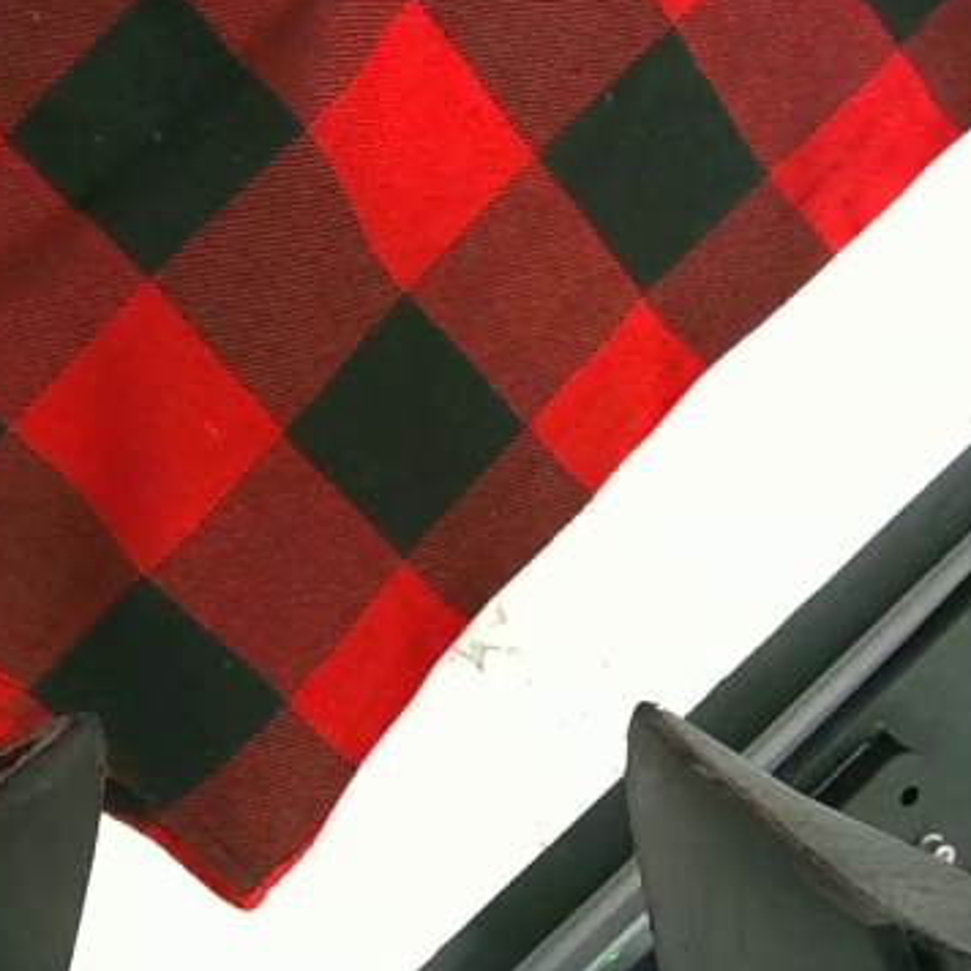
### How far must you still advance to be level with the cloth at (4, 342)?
Approx. 8.3 centimeters

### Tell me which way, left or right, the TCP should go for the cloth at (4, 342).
Left

